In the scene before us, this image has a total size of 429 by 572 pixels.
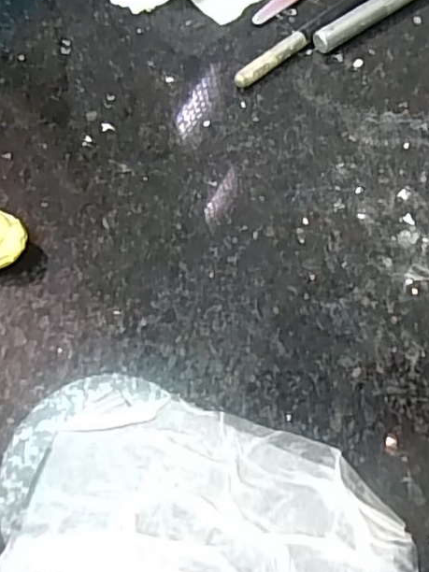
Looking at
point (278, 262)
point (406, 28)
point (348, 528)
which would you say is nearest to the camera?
point (348, 528)

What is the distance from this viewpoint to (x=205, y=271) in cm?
17.7

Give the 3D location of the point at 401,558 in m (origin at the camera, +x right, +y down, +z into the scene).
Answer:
(0.042, 0.058, 0.148)

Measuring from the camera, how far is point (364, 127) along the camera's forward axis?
0.187m

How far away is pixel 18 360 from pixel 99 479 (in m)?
0.038

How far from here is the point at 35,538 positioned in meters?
0.159

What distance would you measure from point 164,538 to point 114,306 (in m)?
0.058

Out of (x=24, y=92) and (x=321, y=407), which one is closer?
(x=321, y=407)

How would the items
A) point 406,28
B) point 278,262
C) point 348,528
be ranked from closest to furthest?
point 348,528 → point 278,262 → point 406,28

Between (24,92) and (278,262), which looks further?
(24,92)

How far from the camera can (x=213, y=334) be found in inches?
6.73

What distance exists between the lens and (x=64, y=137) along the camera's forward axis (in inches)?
7.80

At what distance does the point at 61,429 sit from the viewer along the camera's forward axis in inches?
6.58

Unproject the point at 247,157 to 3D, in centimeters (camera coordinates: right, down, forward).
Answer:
(1.0, -4.1, 18.8)

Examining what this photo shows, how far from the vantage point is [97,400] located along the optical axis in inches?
6.63

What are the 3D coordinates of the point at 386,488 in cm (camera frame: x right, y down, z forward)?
(4.1, 4.5, 15.3)

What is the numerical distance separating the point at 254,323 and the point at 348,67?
0.093 metres

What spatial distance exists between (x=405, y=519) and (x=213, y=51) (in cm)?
15.0

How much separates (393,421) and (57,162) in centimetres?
12.3

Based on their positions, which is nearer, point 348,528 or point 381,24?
point 348,528

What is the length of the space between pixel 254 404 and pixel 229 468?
16 mm

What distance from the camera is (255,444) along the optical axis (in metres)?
0.160

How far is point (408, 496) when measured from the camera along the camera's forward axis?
152mm
